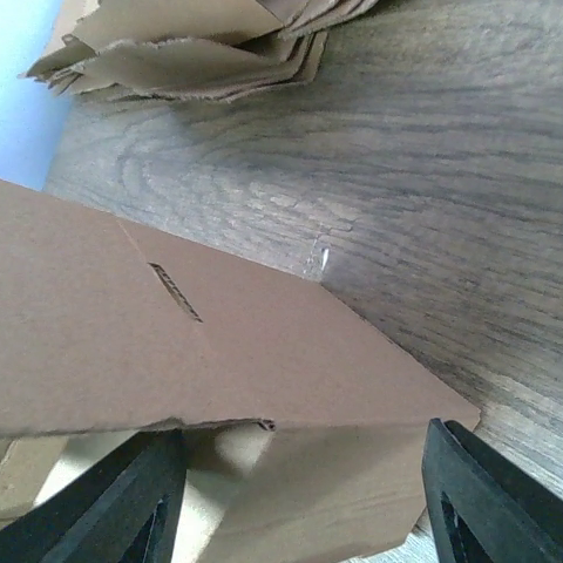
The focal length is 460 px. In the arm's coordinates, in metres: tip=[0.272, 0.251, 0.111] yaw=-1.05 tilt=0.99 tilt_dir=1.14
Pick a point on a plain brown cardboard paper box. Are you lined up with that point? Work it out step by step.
Plain brown cardboard paper box: at (76, 319)
Going straight down, the gripper lands at: (304, 446)
Error right in the image ≈ -0.021 m
Error up in the image ≈ 0.024 m
Image right, in the arm's axes = (cos(yaw), sin(yaw)) = (cos(-1.05), sin(-1.05)) = (0.498, -0.867)
Image up, in the arm's axes = (-sin(yaw), cos(yaw)) = (0.867, 0.498)
Move = error right * image right + error up * image up = -0.021 * (0.498, -0.867) + 0.024 * (0.867, 0.498) = (0.010, 0.030) m
Goal = tip + move = (0.272, 0.251) + (0.010, 0.030) = (0.282, 0.281) m
Distance to move = sqrt(0.010^2 + 0.030^2) = 0.032 m
Lined up (within 0.02 m)? 0.032 >= 0.02, so no
